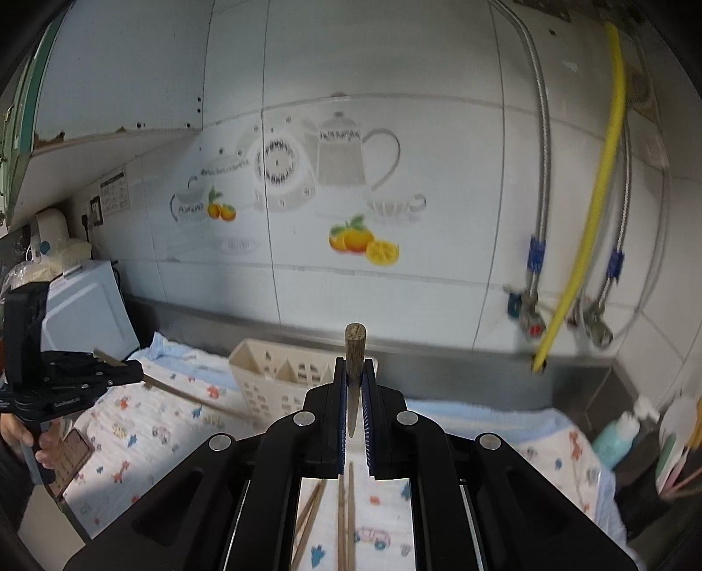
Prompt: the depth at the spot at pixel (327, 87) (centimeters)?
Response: Close to 27.9 centimeters.

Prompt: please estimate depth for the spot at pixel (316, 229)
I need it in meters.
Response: I'd say 0.379 meters.

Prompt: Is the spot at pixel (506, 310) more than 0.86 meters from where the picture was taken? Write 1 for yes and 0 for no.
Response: 0

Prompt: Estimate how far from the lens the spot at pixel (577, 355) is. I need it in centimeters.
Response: Depth: 34.5 centimeters.

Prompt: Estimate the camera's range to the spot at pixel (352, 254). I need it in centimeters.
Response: I'd say 38.3 centimeters.

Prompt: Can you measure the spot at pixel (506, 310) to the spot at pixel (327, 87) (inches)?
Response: 16.1 inches or so.

